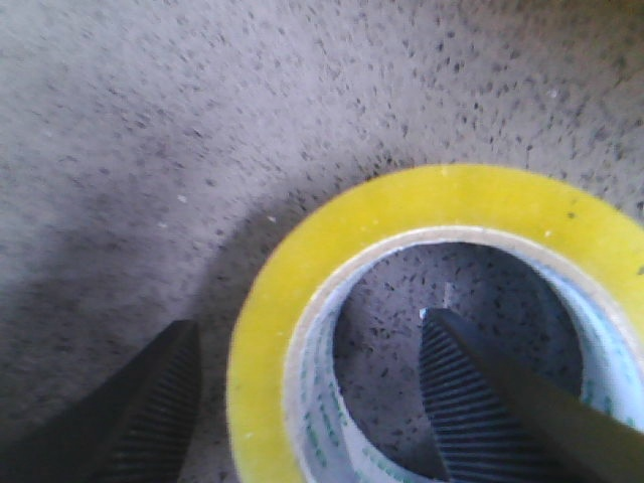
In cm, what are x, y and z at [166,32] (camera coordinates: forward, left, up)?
(20.0, 6.3, 7.5)

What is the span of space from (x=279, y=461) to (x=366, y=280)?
0.065 m

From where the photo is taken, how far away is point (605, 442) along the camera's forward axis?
65 mm

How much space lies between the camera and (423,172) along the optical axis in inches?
5.10

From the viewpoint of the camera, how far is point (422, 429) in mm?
165

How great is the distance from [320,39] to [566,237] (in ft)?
0.366

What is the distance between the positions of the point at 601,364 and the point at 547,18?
10.8 cm

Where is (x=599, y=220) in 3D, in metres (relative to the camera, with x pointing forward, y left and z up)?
(0.119, -0.066, 0.000)

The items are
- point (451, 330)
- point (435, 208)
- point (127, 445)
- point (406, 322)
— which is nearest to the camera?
point (127, 445)

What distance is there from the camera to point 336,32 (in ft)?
0.593

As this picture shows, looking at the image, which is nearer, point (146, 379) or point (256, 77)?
point (146, 379)

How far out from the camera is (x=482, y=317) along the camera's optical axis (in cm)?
16.2

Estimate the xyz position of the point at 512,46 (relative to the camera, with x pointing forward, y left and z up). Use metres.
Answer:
(0.164, -0.063, 0.057)

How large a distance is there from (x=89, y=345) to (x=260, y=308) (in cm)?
10.1

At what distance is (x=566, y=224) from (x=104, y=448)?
107mm

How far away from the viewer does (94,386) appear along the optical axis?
0.642 ft

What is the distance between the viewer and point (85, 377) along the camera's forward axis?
0.645 ft

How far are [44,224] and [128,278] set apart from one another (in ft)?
0.151

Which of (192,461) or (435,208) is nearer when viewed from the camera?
(435,208)

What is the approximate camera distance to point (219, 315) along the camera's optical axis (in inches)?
7.39

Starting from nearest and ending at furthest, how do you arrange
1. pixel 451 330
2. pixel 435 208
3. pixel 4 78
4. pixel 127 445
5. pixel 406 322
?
pixel 127 445 → pixel 451 330 → pixel 435 208 → pixel 406 322 → pixel 4 78

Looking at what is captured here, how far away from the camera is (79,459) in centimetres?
6.6

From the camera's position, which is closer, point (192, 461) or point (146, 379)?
point (146, 379)
